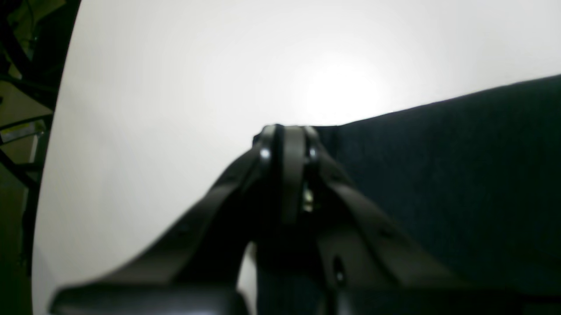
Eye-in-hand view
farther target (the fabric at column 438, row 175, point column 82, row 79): point column 82, row 79
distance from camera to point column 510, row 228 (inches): 4
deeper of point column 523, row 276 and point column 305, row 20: point column 305, row 20
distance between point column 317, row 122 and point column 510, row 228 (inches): 5
